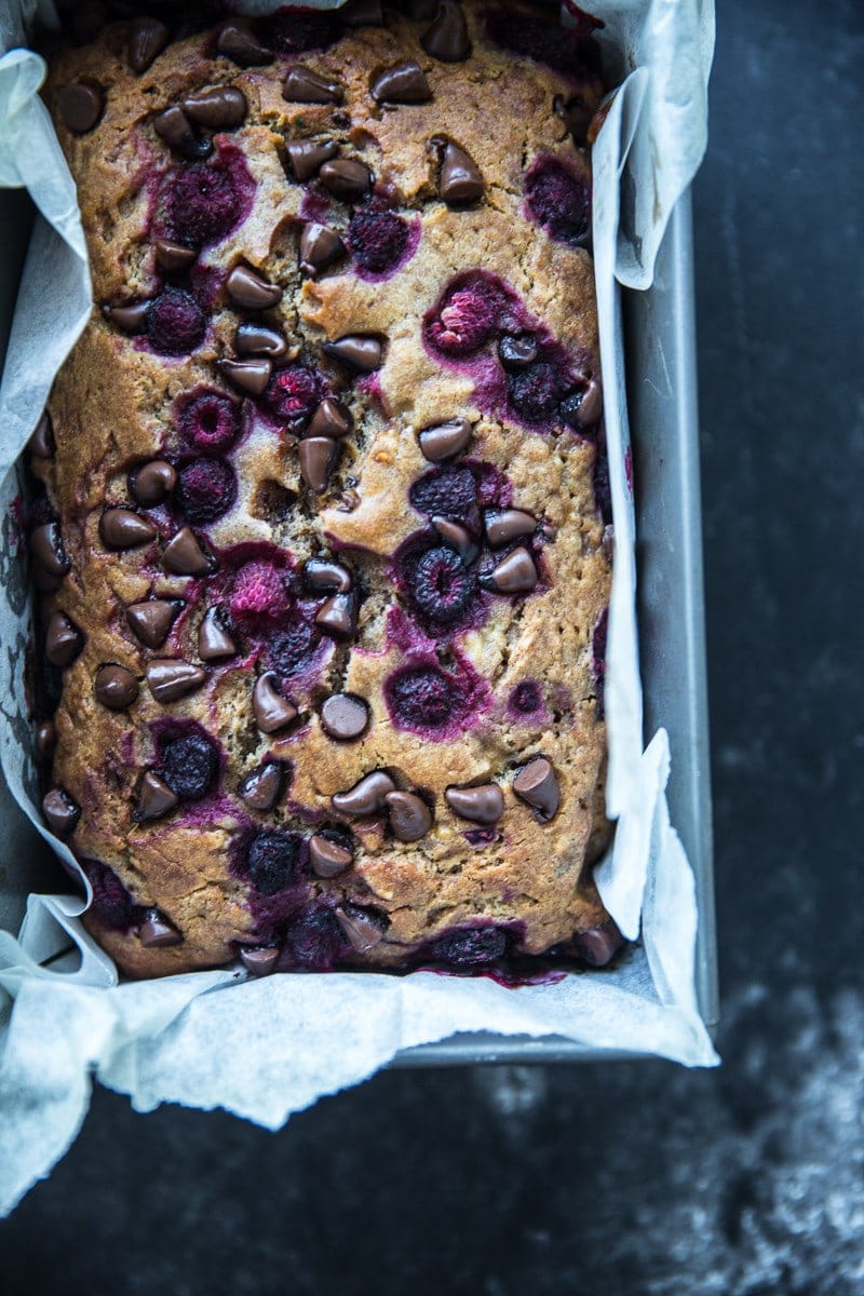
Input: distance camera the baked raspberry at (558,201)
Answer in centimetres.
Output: 34 centimetres.
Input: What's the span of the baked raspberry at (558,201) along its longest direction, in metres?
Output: 0.02 metres.
